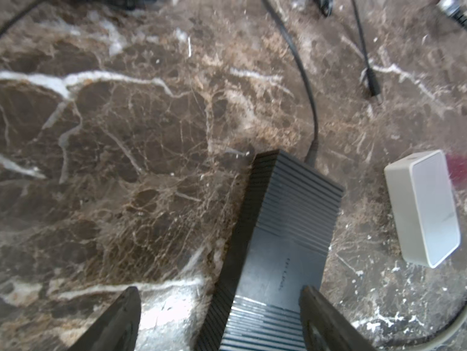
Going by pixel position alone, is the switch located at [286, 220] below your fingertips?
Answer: no
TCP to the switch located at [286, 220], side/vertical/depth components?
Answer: right 0.046 m, up 0.006 m, forward 0.047 m
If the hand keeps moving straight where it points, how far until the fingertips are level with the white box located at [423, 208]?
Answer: 0.105 m
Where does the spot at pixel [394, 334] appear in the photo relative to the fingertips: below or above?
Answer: below
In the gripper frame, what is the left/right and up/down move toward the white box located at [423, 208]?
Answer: right 0.204 m, down 0.024 m
